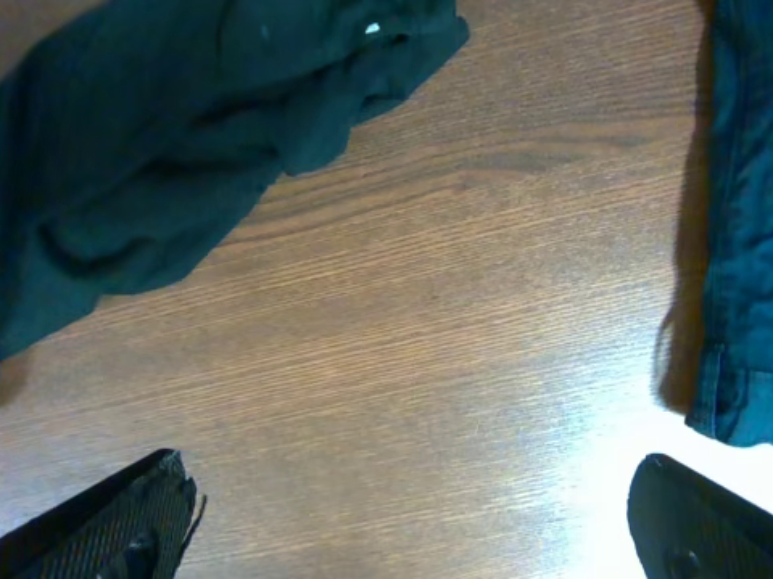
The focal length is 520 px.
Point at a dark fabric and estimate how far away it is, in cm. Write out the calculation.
Position in the image: (182, 98)
Endpoints: (41, 42), (207, 251)
Size in the image = √((207 − 41)² + (251 − 42)²) = 267 px
Real size ≈ 14.7 cm
Depth = focal length × real size ÷ size in the image = 520 × 14.7 ÷ 267 = 28.6 cm
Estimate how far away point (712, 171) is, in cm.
27.1
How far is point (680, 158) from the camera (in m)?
0.281
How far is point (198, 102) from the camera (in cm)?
27.2
